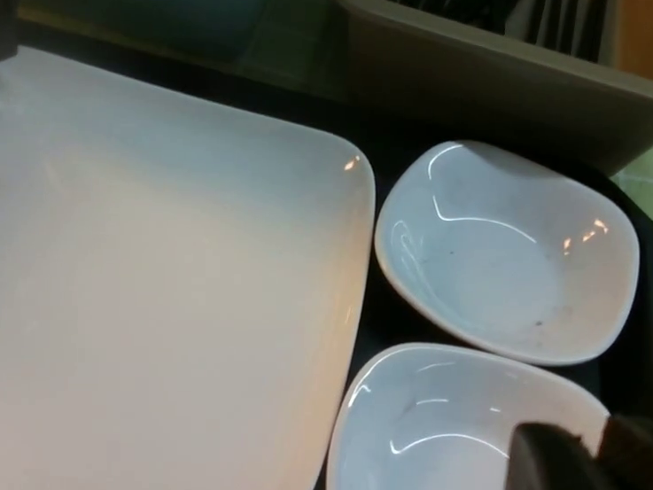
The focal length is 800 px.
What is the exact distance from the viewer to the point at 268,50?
501mm

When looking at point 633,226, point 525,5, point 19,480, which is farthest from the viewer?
point 525,5

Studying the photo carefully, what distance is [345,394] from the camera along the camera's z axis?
34.9 cm

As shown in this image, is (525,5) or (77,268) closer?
(77,268)

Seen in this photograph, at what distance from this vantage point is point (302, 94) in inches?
18.14

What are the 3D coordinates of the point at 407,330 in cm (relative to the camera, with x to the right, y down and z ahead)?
(3.9, 4.2, 39.2)

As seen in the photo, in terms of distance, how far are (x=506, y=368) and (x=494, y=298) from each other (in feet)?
0.202

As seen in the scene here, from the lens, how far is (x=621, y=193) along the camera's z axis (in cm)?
44.5

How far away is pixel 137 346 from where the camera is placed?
363 millimetres

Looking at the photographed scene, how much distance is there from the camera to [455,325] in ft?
1.227

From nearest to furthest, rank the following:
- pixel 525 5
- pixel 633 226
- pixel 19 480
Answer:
pixel 19 480, pixel 633 226, pixel 525 5

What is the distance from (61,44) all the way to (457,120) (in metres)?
0.227

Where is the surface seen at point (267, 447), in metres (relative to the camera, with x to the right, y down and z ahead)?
(-0.026, 0.087, 0.343)

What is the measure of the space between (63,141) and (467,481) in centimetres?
26.4

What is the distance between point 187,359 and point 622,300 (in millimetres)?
206

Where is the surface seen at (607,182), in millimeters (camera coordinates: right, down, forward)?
(154, -34, 453)

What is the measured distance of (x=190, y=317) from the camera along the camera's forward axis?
0.377m

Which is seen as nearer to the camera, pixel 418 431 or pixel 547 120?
pixel 418 431

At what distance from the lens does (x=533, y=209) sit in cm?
43.7

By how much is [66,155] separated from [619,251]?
0.286 m

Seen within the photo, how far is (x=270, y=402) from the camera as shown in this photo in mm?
356

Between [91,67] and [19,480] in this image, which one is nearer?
[19,480]

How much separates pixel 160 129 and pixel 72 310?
12.0cm
